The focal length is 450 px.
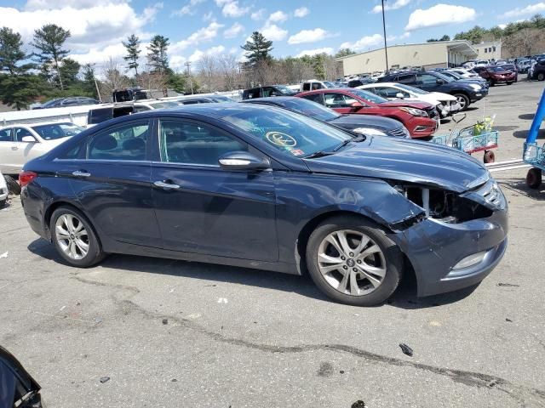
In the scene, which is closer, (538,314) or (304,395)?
(304,395)

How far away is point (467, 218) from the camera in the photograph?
3467 millimetres

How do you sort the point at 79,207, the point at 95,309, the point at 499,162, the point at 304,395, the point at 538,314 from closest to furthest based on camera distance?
the point at 304,395 < the point at 538,314 < the point at 95,309 < the point at 79,207 < the point at 499,162

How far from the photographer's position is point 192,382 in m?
2.88

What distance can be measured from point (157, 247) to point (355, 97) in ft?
31.3

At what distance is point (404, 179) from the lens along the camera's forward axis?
332 centimetres

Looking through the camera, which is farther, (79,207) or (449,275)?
(79,207)

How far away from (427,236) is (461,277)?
1.35 feet

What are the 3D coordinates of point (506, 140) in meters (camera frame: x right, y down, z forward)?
(5.68, -1.54, 10.99)

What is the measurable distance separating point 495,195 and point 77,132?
38.8 ft

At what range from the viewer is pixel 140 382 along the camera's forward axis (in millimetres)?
2932

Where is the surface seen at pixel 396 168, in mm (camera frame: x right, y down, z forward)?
(942, -269, 3441)

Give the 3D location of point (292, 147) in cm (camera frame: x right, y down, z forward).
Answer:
(17, -49, 391)

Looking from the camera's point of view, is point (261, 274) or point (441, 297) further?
point (261, 274)

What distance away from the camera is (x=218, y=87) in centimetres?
6612

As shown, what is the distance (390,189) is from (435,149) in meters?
1.06

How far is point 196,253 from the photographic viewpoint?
4.17 metres

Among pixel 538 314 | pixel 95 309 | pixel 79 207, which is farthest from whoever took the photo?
pixel 79 207

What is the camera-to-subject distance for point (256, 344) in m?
3.23

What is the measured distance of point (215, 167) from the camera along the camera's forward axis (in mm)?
3961

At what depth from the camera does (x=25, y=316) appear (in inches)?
159

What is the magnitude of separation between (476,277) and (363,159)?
1231mm

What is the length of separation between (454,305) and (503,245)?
639mm
